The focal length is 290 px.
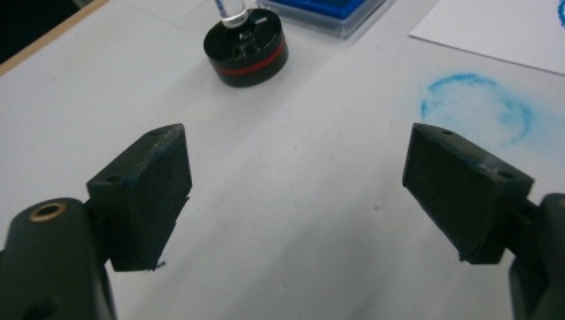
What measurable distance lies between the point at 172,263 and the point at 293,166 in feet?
0.248

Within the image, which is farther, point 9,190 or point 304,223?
point 9,190

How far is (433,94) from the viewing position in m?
0.151

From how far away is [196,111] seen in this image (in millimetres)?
193

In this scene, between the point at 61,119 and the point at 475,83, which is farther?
the point at 61,119

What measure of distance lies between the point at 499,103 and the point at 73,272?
0.172 metres

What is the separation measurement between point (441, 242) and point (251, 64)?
13.9cm

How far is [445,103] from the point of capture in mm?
146

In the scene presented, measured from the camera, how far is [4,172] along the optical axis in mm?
212

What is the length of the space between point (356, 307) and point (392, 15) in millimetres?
180

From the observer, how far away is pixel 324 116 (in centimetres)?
16.2

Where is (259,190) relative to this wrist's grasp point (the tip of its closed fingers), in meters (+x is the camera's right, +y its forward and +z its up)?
(-0.017, 0.040, -0.020)

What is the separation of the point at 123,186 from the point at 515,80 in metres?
0.176

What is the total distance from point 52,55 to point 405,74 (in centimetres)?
34.5

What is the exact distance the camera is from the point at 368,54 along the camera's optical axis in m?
0.179

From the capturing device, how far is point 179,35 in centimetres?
25.4

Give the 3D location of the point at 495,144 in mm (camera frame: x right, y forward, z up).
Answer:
(95, 128, 7)

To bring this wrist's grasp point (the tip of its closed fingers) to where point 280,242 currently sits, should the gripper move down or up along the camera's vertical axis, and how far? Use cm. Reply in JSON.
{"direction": "down", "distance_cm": 4.1}

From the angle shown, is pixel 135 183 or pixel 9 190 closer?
pixel 135 183

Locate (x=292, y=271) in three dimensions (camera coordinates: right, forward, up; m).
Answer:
(0.004, 0.122, -0.047)

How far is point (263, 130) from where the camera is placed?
6.62 inches

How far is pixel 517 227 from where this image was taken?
0.067 meters

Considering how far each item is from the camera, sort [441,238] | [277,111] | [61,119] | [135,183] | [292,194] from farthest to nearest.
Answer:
1. [61,119]
2. [277,111]
3. [292,194]
4. [441,238]
5. [135,183]

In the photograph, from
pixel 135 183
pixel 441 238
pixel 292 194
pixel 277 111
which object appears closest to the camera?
pixel 135 183

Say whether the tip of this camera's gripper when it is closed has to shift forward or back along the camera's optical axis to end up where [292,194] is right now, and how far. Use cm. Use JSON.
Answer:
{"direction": "forward", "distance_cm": 3.4}

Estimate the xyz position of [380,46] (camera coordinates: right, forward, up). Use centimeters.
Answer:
(6.1, 18.0, 7.2)

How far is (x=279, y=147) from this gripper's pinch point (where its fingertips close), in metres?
0.051
